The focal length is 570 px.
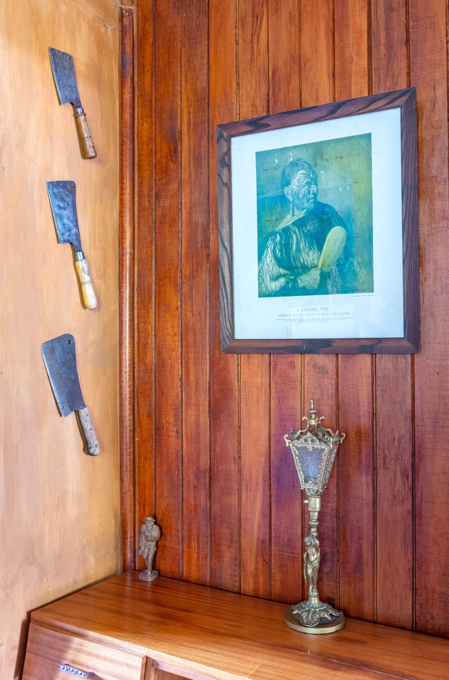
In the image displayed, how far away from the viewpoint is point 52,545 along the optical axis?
4.69ft

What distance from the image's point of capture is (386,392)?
51.7 inches

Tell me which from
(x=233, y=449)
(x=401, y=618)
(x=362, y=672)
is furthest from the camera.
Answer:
(x=233, y=449)

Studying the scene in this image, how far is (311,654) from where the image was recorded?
45.1 inches

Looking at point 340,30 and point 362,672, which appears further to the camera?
point 340,30

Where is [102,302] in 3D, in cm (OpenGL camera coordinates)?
(-35, 11, -162)

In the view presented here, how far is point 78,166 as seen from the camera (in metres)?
1.54

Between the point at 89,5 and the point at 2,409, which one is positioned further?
the point at 89,5

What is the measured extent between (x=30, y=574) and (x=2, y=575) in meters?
0.09

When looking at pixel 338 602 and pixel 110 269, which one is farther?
pixel 110 269

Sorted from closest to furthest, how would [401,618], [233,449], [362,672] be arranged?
[362,672], [401,618], [233,449]

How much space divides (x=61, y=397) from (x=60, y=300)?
0.25 m

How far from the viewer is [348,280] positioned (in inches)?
53.0

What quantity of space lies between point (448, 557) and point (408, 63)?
1103 millimetres

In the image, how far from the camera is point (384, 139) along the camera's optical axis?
1302 millimetres

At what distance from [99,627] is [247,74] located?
141 cm

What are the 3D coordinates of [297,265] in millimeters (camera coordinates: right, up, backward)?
(182, 186, -1412)

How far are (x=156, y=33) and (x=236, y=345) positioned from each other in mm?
957

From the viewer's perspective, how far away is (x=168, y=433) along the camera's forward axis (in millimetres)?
1627

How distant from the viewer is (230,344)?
1.50m

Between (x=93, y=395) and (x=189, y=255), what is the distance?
47 cm

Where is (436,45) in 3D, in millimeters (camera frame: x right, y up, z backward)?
(469, 649, -1251)

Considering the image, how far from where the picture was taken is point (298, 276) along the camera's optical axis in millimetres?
1410
